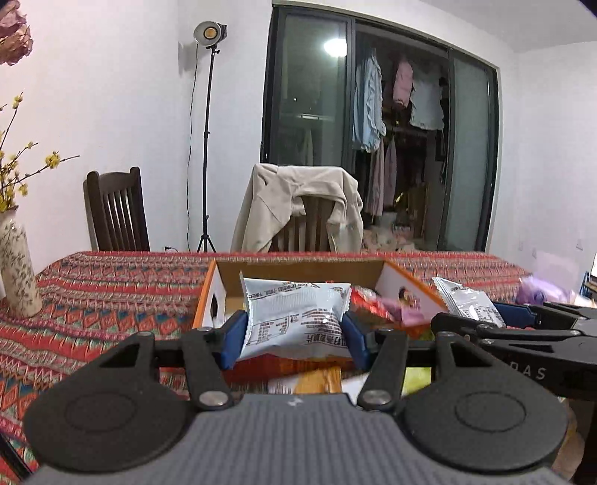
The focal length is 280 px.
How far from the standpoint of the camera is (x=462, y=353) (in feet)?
0.264

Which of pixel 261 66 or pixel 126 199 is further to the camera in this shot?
pixel 261 66

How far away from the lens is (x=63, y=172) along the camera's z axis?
0.558m

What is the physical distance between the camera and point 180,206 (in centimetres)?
166.6

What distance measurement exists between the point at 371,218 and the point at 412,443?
12.136 ft

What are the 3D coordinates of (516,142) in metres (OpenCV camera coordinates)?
(2.293, -1.099, 2.057)

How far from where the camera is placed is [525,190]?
2.115 metres

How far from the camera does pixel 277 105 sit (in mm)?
1868

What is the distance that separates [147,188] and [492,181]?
2.959 m

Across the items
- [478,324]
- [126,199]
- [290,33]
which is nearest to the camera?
[478,324]

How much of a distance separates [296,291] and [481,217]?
117.40 inches

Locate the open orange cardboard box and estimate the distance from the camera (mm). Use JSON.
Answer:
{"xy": [407, 280], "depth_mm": 448}

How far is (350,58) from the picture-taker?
1811 mm

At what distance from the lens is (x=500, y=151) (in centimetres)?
214.1

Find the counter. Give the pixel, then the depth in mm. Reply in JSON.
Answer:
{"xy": [101, 299], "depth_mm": 422}

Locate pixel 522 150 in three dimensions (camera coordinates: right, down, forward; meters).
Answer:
(2.372, -1.021, 2.056)

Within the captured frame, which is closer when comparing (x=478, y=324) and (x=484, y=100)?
(x=478, y=324)

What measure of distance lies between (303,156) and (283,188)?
3.224 ft

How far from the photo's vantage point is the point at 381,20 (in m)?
1.673
